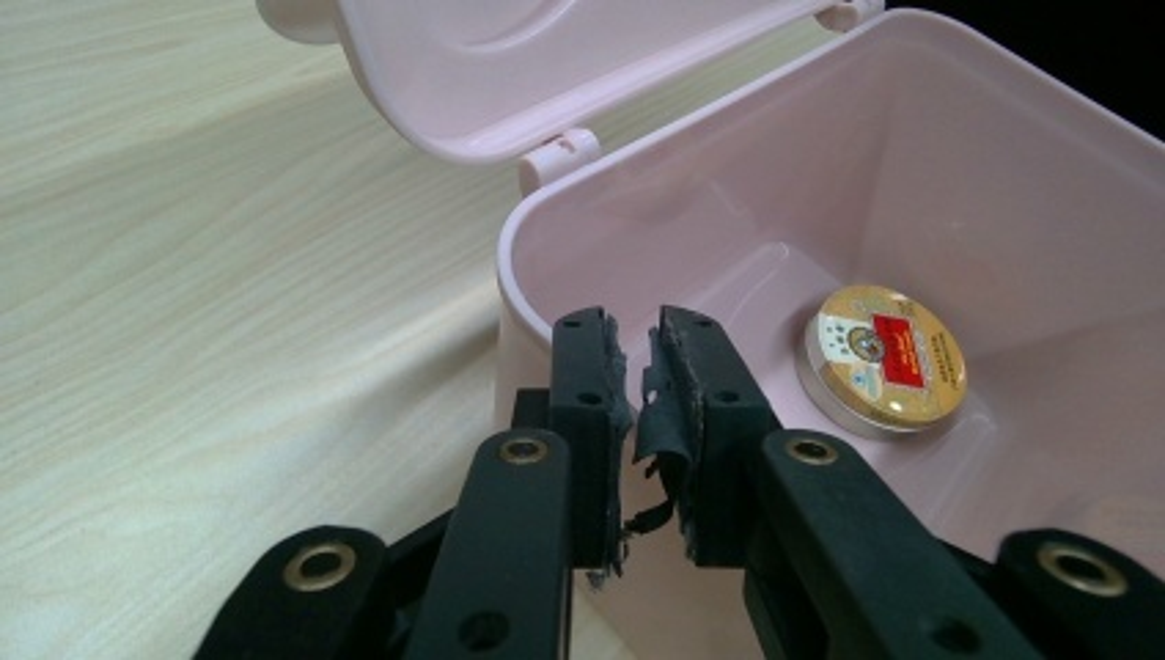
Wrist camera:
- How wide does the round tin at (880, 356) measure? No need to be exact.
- Roughly 3 inches.
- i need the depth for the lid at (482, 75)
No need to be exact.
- Around 5 inches.
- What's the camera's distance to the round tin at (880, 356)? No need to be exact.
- It's roughly 10 inches from the lens.
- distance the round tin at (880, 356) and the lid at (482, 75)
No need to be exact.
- Just about 8 inches.
